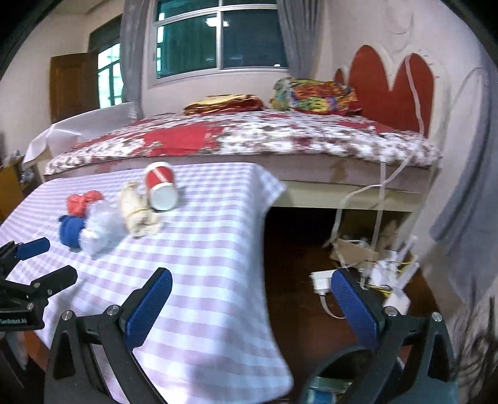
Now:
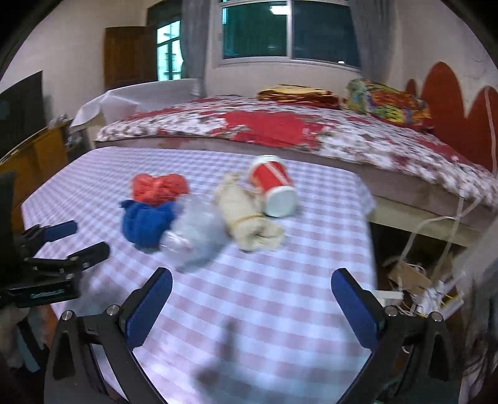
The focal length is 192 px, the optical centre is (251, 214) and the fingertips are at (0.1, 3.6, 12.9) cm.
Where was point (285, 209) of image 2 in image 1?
[169, 202]
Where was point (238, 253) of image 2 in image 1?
[131, 240]
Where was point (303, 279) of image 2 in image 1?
[172, 251]
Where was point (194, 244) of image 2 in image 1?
[97, 235]
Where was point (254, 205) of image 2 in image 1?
[141, 202]
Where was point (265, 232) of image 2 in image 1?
[148, 221]
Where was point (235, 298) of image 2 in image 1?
[123, 270]
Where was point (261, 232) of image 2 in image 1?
[145, 221]
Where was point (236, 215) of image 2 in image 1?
[128, 211]
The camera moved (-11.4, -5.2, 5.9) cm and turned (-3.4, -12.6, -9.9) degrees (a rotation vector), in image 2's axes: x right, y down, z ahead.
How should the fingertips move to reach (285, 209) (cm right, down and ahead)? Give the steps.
Match in image 1: (169, 202)
Lens distortion: too large to triangulate
Depth by eye ~ 27.7 cm
Right of the camera = (x - centre x) * depth / focal length = (285 - 251) * 27.7 / 192 = 4.9 cm
Down from the camera = (y - centre y) * depth / focal length = (209 - 214) * 27.7 / 192 = -0.7 cm
Offset = (right, down, depth) - fingertips = (4.9, -0.7, 27.7) - (0.1, 3.6, 12.9) = (4.8, -4.3, 14.8) cm
Between the fingers? no
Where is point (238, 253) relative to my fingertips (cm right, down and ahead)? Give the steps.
Match in image 1: (131, 240)
Lens distortion: too large to triangulate
Depth by eye ~ 23.3 cm
Right of the camera ~ -1.6 cm
Down from the camera ~ 4.9 cm
Offset = (right, down, depth) - fingertips = (-1.6, 4.9, 23.3) - (0.1, 3.6, 12.9) = (-1.7, 1.3, 10.4) cm
Between the fingers? no
